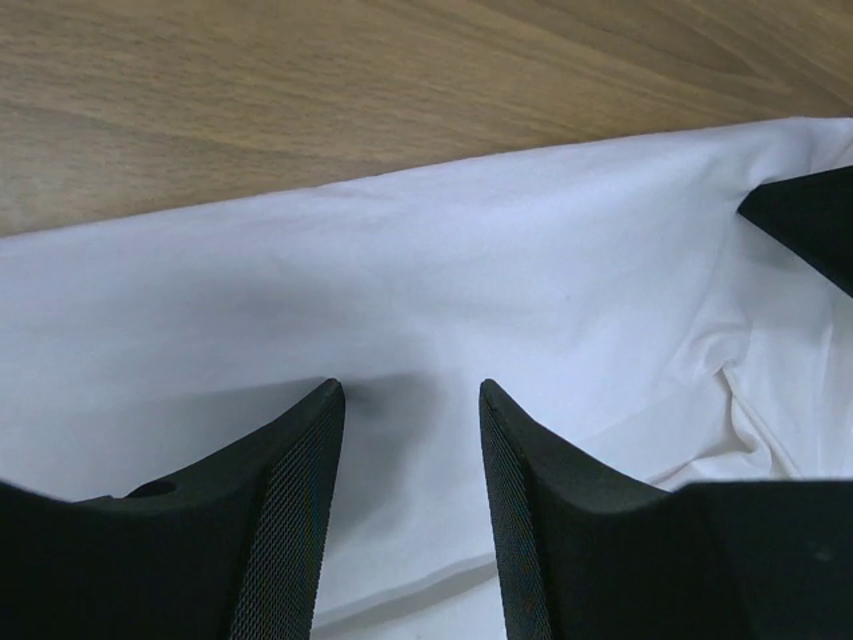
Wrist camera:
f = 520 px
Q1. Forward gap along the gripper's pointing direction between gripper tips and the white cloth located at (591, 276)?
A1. 52 millimetres

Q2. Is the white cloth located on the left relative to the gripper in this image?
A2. no

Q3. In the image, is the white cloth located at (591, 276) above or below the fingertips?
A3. above

